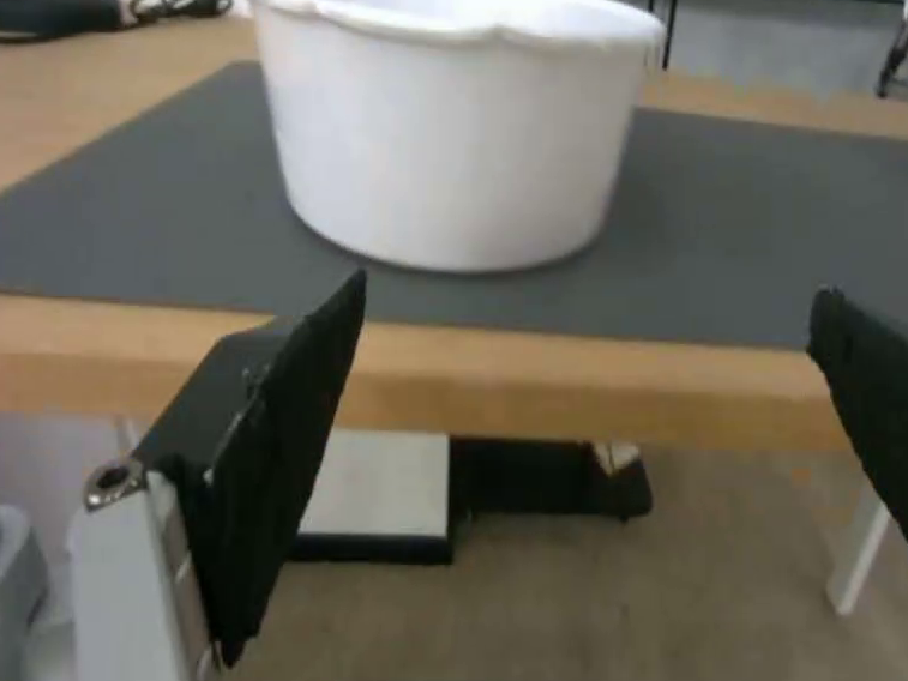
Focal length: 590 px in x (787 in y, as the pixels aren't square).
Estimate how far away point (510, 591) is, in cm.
114.2
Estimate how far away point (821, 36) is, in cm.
301.8
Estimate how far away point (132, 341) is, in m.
0.241
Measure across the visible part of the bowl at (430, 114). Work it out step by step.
Physical size ≈ 18.4 cm
Opposite edges: (267, 102), (628, 130)
Apparent size = √((628 - 267)² + (130 - 102)²) = 362 px
